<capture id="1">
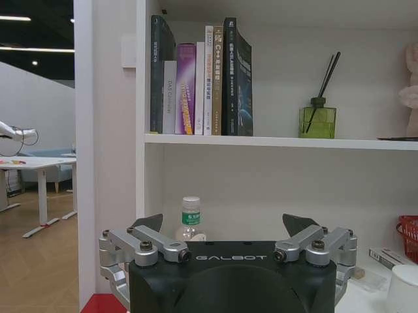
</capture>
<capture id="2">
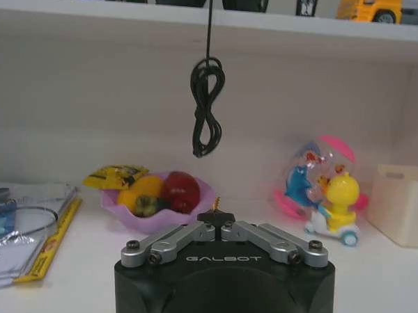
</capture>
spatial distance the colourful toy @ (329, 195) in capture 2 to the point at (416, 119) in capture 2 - 28 centimetres
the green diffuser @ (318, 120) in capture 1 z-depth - 73 centimetres
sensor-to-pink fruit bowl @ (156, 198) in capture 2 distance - 47 centimetres
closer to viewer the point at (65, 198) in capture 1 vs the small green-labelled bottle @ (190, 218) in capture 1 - the small green-labelled bottle @ (190, 218) in capture 1
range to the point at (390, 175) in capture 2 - 56 centimetres
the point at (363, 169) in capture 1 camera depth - 78 centimetres
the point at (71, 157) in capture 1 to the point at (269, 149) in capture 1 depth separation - 364 centimetres
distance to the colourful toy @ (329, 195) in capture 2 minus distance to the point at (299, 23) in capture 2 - 14 centimetres
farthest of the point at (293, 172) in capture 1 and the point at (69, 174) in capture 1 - the point at (69, 174) in capture 1
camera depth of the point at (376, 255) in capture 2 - 46 centimetres
